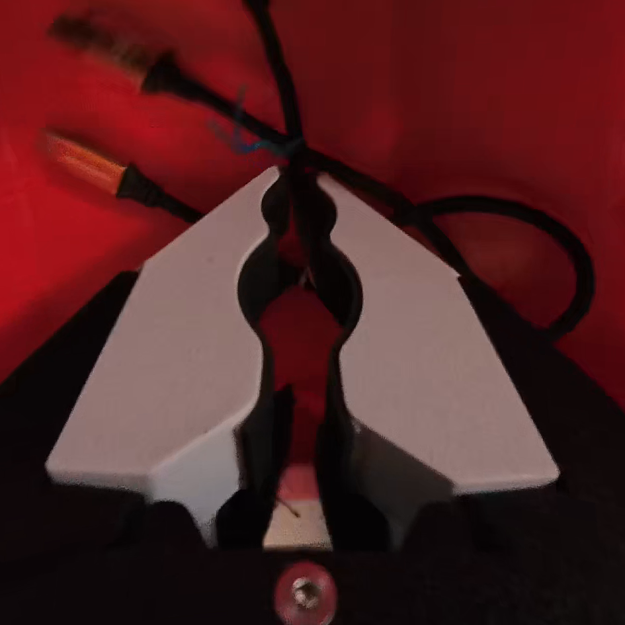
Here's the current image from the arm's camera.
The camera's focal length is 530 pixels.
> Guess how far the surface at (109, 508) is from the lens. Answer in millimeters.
Depth: 65 mm.
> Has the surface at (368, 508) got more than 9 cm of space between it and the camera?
yes
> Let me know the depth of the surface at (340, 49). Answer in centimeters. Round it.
The camera is 14 cm from the surface at (340, 49).
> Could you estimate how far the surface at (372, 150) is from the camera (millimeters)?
Around 149 mm.
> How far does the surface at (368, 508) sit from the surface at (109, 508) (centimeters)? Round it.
Estimated: 12 cm.
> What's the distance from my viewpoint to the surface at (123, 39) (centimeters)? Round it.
Maybe 14 cm.
